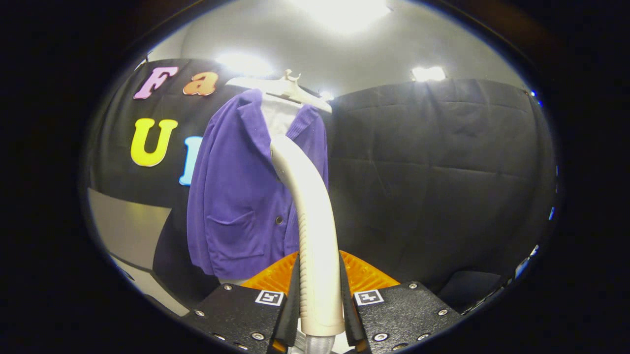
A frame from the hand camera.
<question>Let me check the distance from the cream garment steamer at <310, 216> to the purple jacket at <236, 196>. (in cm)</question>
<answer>Approximately 28.7 centimeters.</answer>
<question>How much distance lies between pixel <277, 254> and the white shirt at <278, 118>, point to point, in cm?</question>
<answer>Approximately 43.8 centimeters.</answer>
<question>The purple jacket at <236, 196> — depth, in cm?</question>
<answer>Approximately 34.3 centimeters.</answer>
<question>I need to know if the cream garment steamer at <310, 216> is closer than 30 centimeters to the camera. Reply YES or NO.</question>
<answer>YES.</answer>
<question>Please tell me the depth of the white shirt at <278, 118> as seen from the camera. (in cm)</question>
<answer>Approximately 40.2 centimeters.</answer>
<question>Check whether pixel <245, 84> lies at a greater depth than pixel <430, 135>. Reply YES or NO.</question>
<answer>NO.</answer>
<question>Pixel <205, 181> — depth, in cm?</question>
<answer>Approximately 29.6 centimeters.</answer>
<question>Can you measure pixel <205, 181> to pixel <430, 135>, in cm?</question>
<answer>Approximately 85.7 centimeters.</answer>
